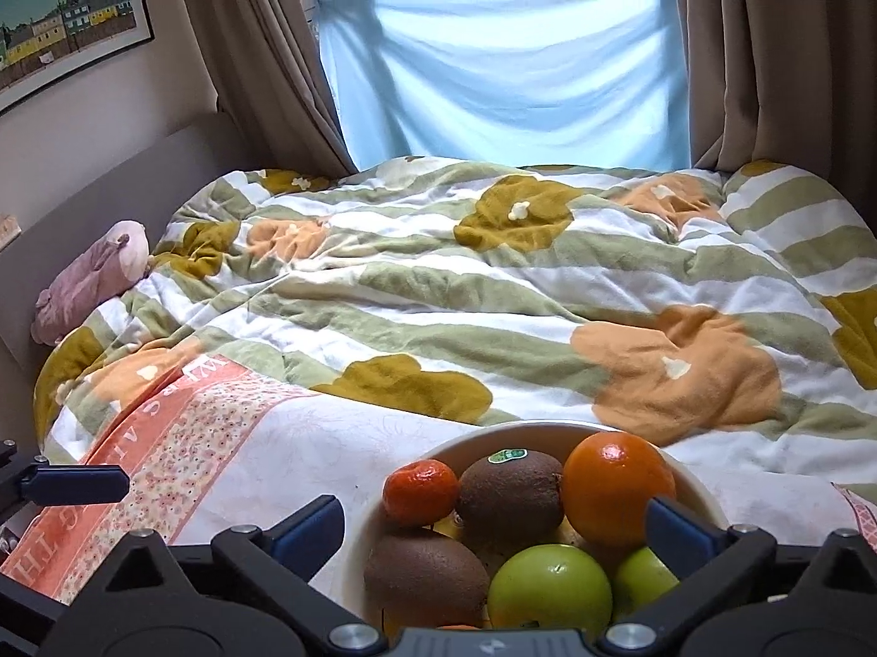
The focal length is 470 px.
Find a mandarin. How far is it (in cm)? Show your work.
Pixel: (611, 474)
Endpoints: (582, 536), (646, 441)
Apparent size = sqrt((646 - 582)^2 + (536 - 441)^2) = 115 px
True size ≈ 5.5 cm
Depth = focal length * true size / apparent size = 470 * 5.5 / 115 = 22.5 cm
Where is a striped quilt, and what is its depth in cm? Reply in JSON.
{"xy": [735, 320], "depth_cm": 59.6}
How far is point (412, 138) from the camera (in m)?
1.425
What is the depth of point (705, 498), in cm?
21.7
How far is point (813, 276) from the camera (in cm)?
67.9
